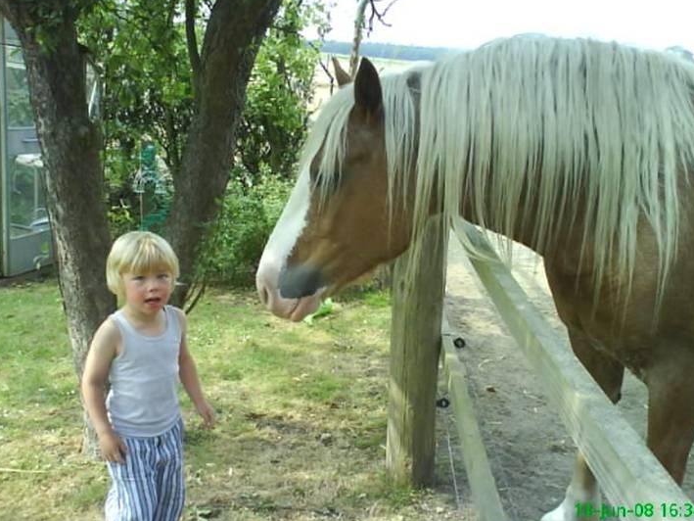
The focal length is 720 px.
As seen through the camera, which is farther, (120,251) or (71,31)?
(71,31)

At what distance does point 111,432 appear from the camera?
78.1 inches

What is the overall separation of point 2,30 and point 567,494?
581 centimetres

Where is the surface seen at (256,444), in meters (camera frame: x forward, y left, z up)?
(3.50, 0.44, -0.89)

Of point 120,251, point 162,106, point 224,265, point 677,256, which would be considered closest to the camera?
point 677,256

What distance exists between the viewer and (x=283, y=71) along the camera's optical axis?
803 centimetres

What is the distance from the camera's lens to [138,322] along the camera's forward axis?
6.75ft

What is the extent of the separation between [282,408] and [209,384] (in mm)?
548

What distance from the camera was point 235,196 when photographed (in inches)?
271

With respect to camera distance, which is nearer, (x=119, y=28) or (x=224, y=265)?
(x=119, y=28)

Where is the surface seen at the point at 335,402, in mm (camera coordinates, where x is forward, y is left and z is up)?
(4081, 66, -798)

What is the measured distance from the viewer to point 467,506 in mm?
2975

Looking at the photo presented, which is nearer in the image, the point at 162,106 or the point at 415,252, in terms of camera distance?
the point at 415,252

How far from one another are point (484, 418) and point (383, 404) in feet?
1.90

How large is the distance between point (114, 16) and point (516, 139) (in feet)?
6.94

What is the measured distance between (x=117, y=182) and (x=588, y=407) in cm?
389

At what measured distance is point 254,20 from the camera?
2915 mm

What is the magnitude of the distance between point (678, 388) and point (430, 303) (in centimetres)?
140

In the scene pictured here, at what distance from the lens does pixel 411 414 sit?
10.0 ft

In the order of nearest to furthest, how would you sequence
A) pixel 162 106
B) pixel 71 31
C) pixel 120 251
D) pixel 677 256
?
pixel 677 256 < pixel 120 251 < pixel 71 31 < pixel 162 106

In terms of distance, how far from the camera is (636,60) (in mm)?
1691

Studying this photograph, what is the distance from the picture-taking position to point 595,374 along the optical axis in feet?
7.44

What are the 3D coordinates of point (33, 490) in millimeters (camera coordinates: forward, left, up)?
(2970, 1282, -940)
